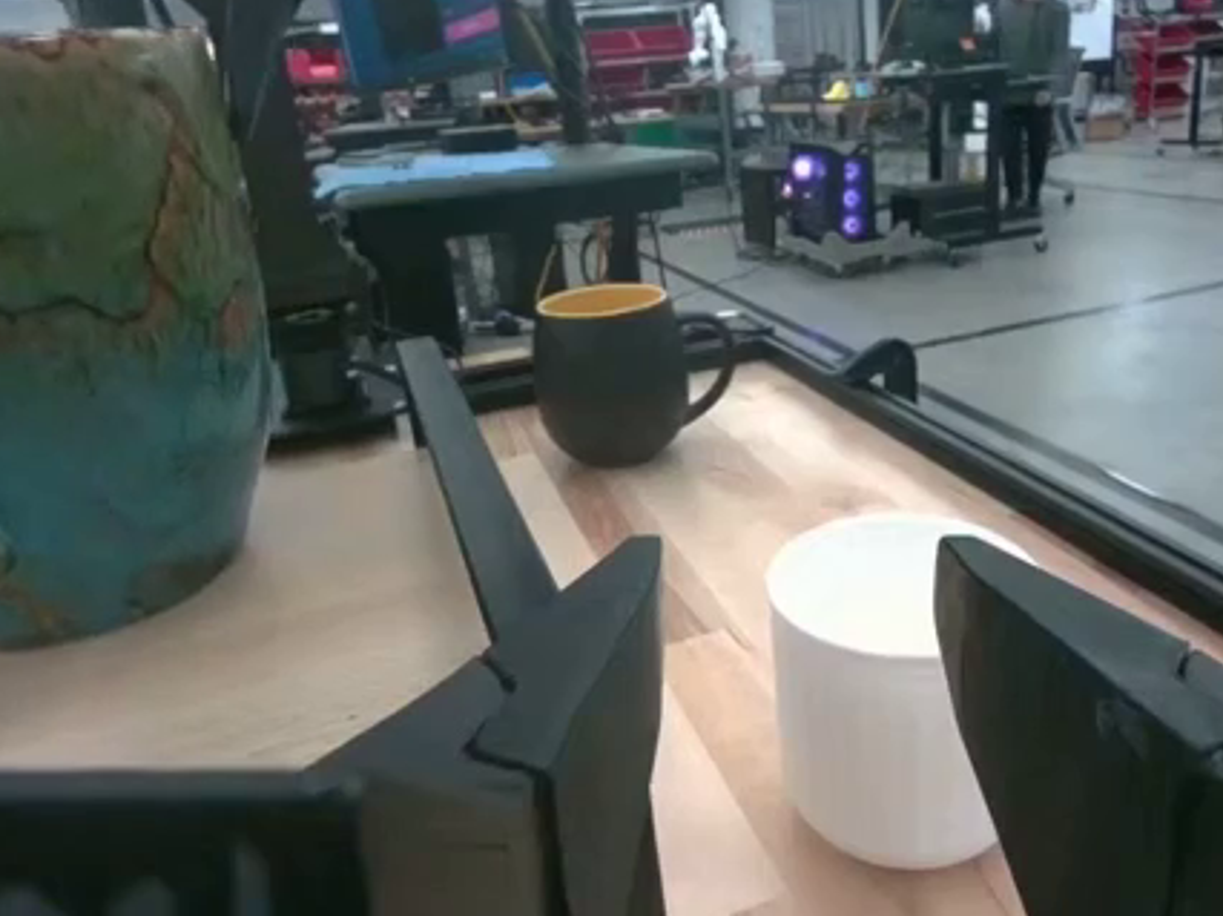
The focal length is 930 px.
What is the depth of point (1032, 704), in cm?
8.1
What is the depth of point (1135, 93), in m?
6.007
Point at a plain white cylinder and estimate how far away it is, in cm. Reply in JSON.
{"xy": [894, 684], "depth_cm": 27.4}
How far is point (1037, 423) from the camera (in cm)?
292.9
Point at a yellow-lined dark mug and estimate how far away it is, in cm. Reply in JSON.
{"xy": [615, 366], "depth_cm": 59.4}
